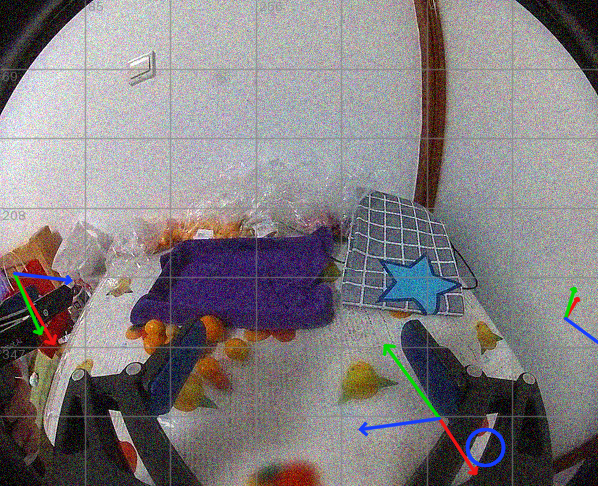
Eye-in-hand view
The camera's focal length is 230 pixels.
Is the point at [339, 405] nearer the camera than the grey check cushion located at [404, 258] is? yes
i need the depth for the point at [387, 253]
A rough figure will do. I'd estimate 18 inches.
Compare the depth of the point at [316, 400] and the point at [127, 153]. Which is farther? Probably the point at [127, 153].
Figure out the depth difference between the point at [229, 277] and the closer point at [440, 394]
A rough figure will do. It's 15 inches deeper.
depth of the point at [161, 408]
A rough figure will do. 2 inches, roughly.
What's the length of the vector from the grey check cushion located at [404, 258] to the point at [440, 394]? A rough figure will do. 16 inches or so.
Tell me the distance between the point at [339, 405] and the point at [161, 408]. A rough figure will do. Estimated: 10 inches.
